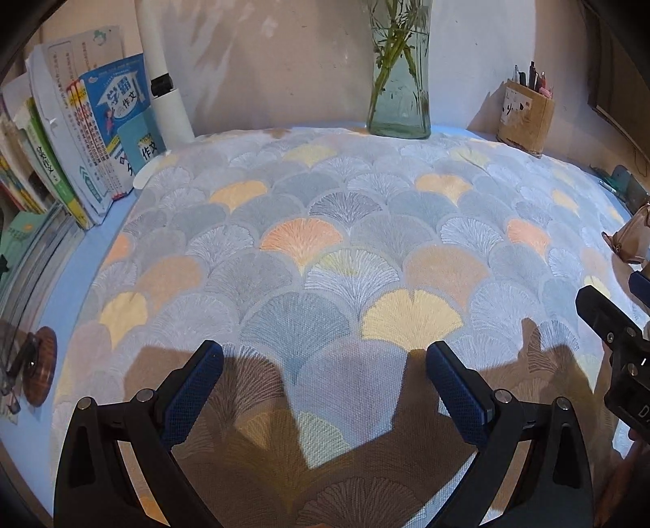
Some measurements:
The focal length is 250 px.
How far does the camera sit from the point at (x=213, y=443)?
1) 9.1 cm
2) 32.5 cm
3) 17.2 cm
1
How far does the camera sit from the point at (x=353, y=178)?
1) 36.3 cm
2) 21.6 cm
2
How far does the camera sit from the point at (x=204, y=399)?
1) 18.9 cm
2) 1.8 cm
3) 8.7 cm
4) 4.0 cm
3
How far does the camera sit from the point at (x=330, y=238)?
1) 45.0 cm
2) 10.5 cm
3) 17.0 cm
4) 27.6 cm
3
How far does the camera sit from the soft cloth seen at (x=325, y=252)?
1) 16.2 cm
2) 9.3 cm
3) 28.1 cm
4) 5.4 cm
1
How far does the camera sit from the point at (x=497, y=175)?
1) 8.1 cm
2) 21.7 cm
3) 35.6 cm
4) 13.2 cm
2
